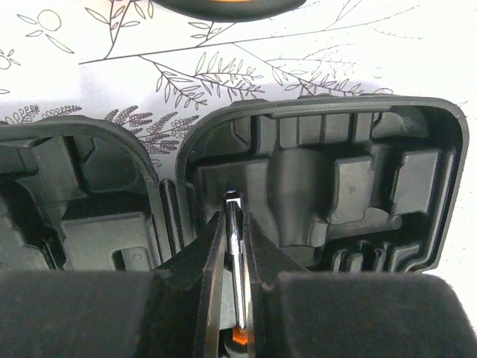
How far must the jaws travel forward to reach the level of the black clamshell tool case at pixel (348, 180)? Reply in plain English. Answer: Measured along the approach axis, the fingertips are short of the black clamshell tool case at pixel (348, 180) by 1.3 centimeters.
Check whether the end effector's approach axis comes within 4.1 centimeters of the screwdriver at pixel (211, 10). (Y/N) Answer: N
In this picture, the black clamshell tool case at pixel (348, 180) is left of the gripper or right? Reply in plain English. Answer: For alignment with the black clamshell tool case at pixel (348, 180), the direction of travel is right.
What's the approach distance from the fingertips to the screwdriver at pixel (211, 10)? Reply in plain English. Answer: Along the tool axis, the screwdriver at pixel (211, 10) sits beyond the tool tip by 4.3 centimeters.
